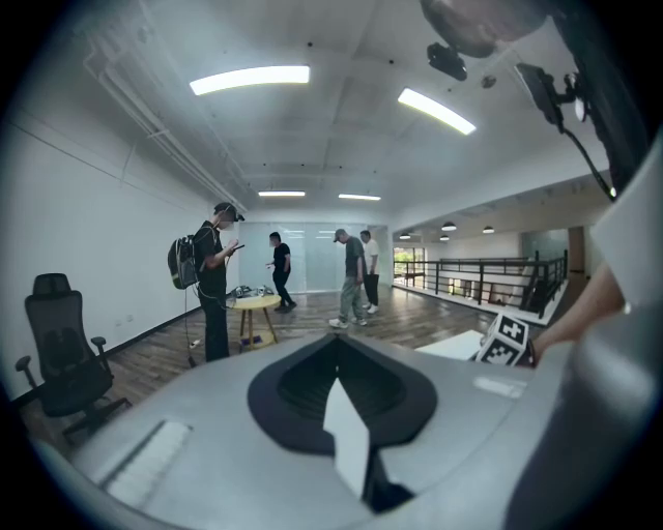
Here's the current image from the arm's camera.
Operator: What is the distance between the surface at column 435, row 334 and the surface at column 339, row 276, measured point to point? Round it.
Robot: 10 feet
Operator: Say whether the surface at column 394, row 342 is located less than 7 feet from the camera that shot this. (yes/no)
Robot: Yes
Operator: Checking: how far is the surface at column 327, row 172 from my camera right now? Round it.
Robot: 12 feet
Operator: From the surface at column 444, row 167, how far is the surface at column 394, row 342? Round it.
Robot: 12 feet
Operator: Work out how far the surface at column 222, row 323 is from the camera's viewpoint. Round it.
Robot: 4 feet
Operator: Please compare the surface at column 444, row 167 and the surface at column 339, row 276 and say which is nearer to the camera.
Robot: The surface at column 444, row 167
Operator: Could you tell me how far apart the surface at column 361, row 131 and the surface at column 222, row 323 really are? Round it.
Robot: 12 feet
